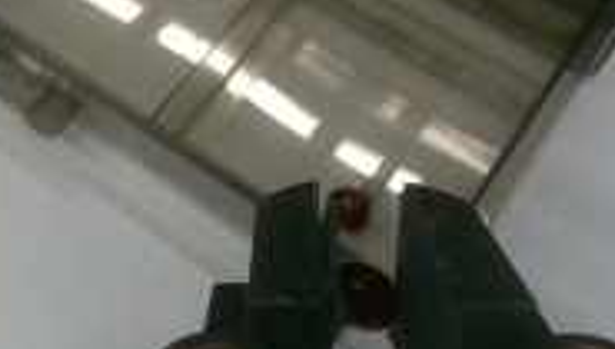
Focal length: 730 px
I want to know how far the small handle near x=14, y=81 is from the camera. In millimeters, please.
175 millimetres
how far is the small handle near x=14, y=81 from the spot at x=51, y=121 in real life
In millimeters, please.
15 millimetres
The spot at x=586, y=137 — depth? In millimeters, please.
192 millimetres
Tell me the distance between the spot at x=563, y=4 and the spot at x=294, y=111. In millimeters, please.
83 millimetres
What is the distance between the camera and the spot at x=51, y=121? In millimeters, please.
172 millimetres
